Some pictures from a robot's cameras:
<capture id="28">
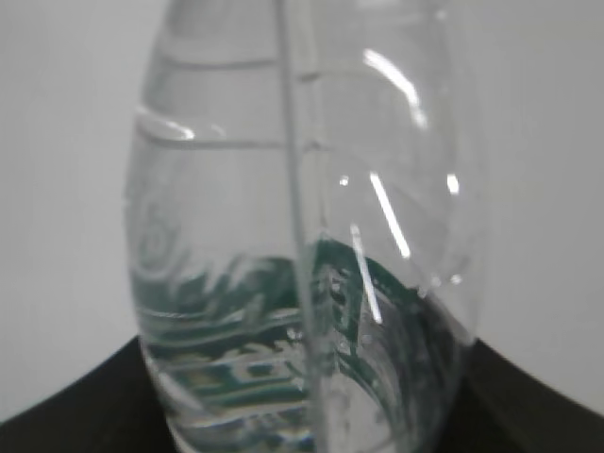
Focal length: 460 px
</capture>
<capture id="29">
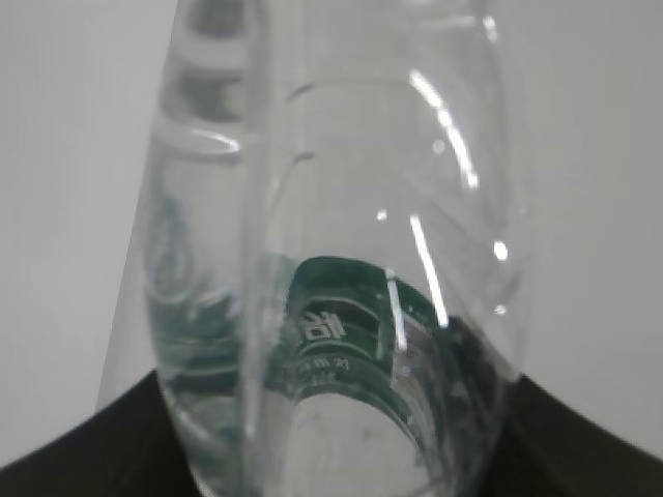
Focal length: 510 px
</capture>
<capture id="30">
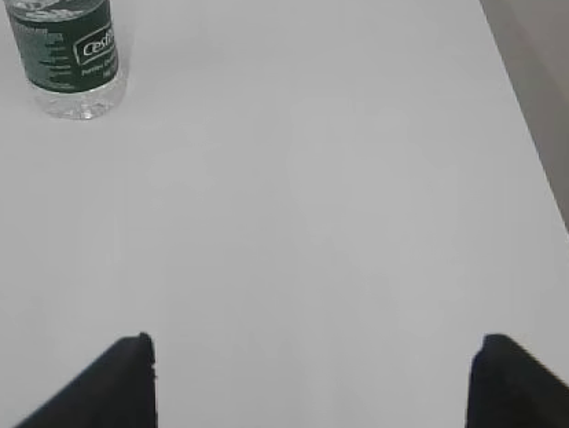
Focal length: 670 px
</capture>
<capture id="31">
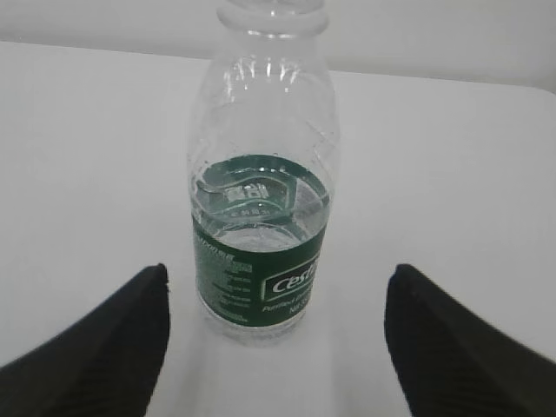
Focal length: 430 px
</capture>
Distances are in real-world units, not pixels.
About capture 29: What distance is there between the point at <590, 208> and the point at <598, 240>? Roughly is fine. roughly 2 centimetres
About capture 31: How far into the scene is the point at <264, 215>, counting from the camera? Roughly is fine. roughly 16 centimetres
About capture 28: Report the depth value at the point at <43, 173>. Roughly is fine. roughly 32 centimetres
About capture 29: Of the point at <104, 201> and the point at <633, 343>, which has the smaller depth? the point at <633, 343>
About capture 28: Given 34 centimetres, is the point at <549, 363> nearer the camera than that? yes
